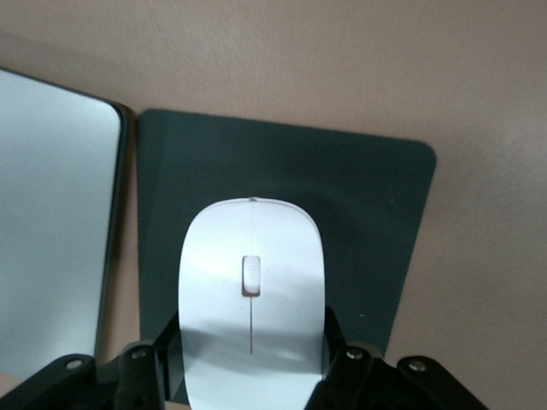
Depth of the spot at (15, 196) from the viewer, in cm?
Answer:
18.9 centimeters
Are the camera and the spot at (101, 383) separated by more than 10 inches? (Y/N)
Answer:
N
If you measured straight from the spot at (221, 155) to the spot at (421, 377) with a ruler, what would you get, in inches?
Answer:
5.3 inches
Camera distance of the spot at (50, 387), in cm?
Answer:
9.4 centimeters
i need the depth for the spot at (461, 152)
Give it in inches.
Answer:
6.6 inches
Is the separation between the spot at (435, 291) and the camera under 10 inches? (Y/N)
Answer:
Y
